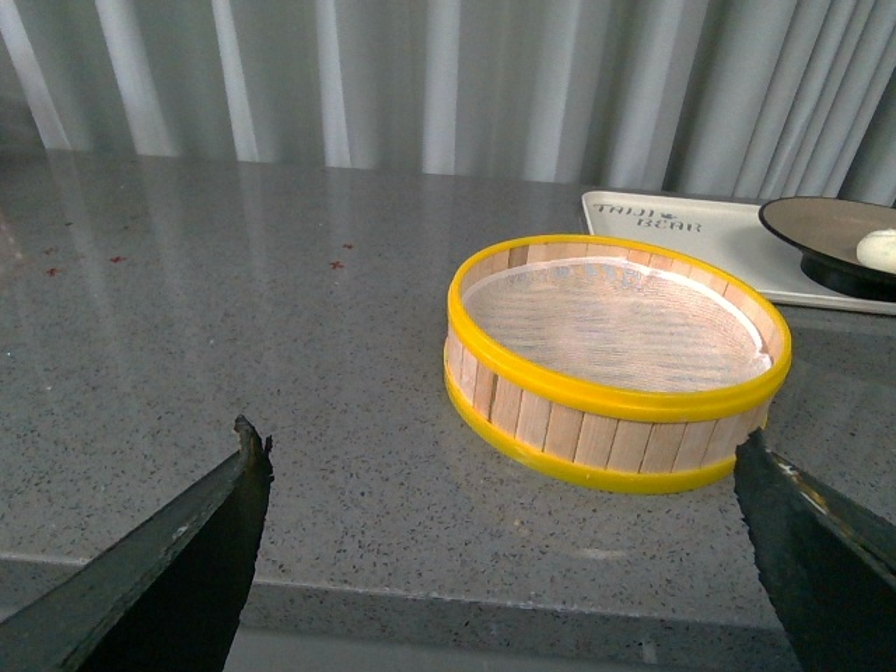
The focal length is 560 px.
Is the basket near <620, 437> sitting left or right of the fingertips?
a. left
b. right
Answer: b
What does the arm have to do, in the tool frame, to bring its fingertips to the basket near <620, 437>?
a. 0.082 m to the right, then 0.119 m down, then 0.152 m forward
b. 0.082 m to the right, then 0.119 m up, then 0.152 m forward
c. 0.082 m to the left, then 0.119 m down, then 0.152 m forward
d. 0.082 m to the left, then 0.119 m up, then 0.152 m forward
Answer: a
